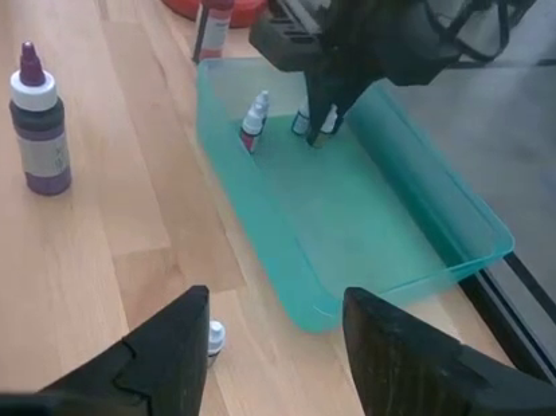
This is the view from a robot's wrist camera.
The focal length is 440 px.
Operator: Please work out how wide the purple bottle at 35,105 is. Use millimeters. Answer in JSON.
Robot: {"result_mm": 34}
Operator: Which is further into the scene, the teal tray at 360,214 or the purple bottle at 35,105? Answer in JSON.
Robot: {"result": "teal tray"}
